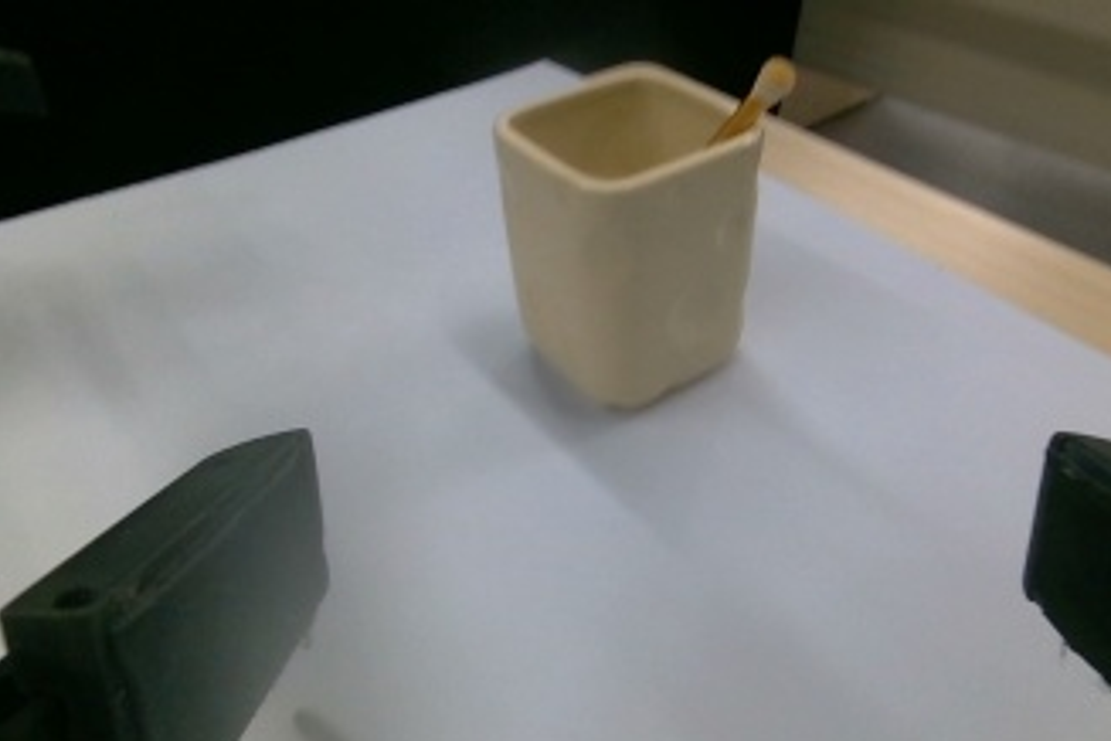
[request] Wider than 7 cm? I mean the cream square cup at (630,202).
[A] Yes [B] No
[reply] A
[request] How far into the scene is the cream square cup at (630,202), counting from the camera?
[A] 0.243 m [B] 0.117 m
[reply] A
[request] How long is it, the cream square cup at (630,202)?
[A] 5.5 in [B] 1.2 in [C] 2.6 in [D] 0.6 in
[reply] A
